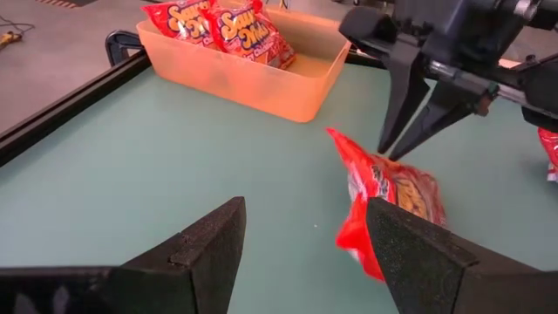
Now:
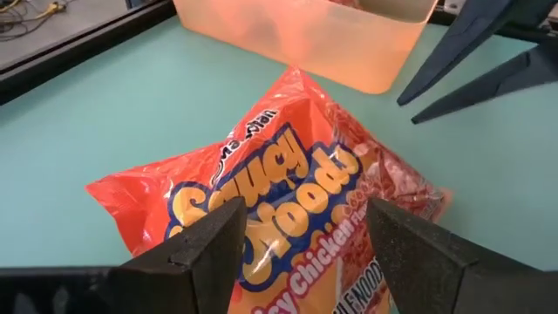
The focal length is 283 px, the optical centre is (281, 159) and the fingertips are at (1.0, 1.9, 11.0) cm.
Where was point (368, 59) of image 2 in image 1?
[295, 100]
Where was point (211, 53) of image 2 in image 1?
[182, 97]
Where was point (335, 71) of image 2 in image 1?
[273, 108]
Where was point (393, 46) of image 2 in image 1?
[310, 92]
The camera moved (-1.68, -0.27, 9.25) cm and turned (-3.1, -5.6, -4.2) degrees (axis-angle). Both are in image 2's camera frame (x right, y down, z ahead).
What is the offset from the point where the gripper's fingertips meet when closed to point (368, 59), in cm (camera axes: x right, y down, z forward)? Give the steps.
Match in image 1: (295, 100)
Lens distortion: small
Corrected for the turn = (295, 100) rotated by (3.1, 5.6, 4.2) degrees = (328, 85)
Shift in x = 328 - 368 = -40 px
Pixels from centre = 328 - 281 = 47 px
Depth = (focal length * move right - pixels from centre * move ahead) / shift = (283 * (-1.68) - 47 * 9.25) / (-40) = (-475.44 - 434.75) / (-40) = -910.19 / (-40) = 22.8 cm
Right of the camera = (x - centre x) * depth / focal length = (368 - 281) * 22.8 / 283 = 7.0 cm
Down from the camera = (y - centre y) * depth / focal length = (59 - 159) * 22.8 / 283 = -8.1 cm
Offset = (right, down, depth) - fingertips = (7.0, -8.1, 22.8) - (1.0, 1.9, 11.0) = (6.0, -10.0, 11.8) cm
Between the fingers? no
